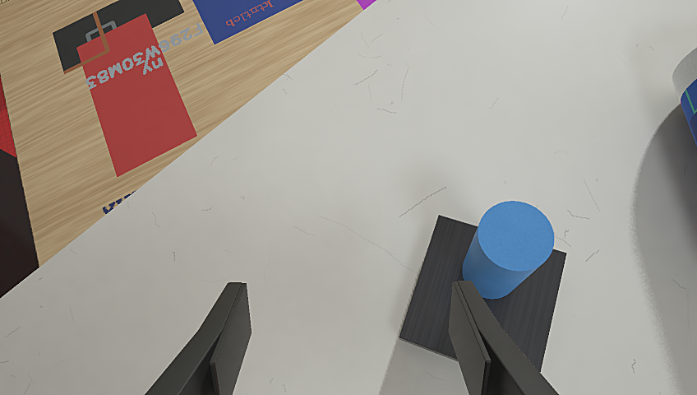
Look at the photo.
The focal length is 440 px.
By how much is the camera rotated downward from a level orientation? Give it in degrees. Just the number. 67
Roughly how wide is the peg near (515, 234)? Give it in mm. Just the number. 28
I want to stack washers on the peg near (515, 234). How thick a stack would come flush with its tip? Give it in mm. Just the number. 65
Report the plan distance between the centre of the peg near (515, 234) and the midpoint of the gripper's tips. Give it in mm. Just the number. 66
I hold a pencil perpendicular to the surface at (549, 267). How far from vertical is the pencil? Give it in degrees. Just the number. 0
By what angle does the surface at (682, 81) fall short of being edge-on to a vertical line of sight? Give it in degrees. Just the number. 6
